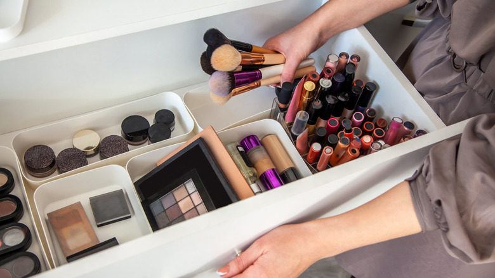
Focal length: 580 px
the round makeup jar with black lid at (40, 160)_width: 0.050 meters.
the white drawer organizer tray at (103, 129) real-world length: 0.280 meters.
the makeup brush at (245, 77)–the round makeup jar with black lid at (40, 160) distance: 0.334 meters.
object length the makeup brush at (245, 77): 0.160 meters.
